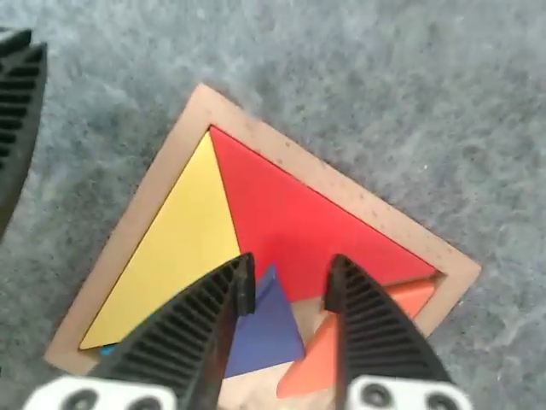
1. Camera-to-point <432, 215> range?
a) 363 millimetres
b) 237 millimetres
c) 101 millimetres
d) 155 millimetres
d)
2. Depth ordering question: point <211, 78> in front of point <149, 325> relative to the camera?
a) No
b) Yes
a)
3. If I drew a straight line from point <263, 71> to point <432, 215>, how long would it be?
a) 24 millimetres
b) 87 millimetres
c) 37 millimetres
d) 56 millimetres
b)
